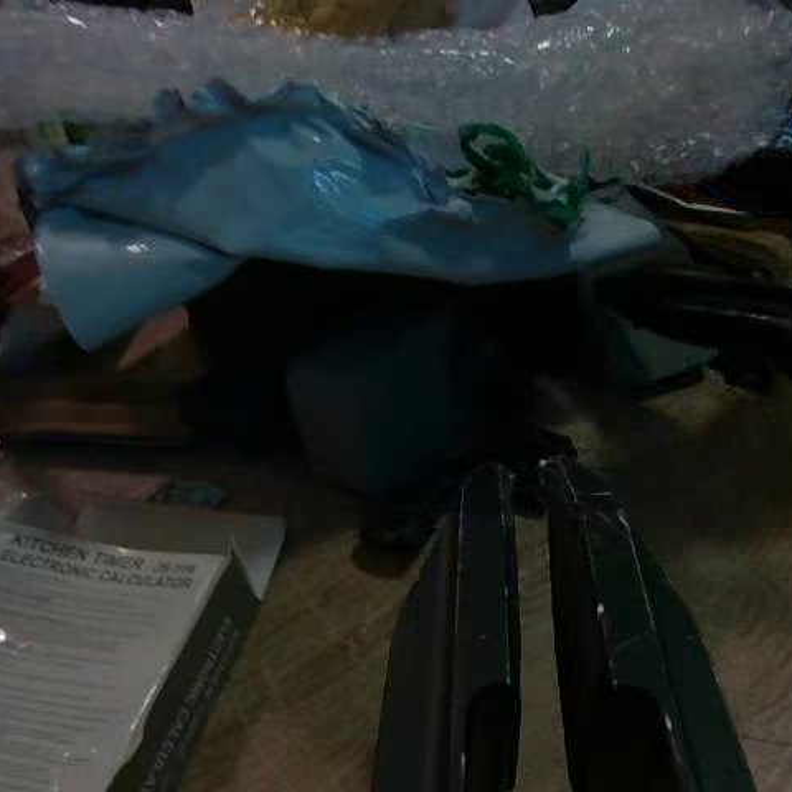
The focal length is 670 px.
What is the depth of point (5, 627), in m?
0.182
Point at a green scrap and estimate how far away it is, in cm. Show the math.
Location: (502, 172)
Edge pixels: (465, 156), (588, 194)
Span in pixels = √((588 − 465)² + (194 − 156)²) = 129 px
Real span ≈ 4.0 cm
Depth = focal length × real span ÷ span in pixels = 670 × 4.0 ÷ 129 = 20.8 cm
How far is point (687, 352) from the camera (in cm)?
27.2
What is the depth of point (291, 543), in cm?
23.1
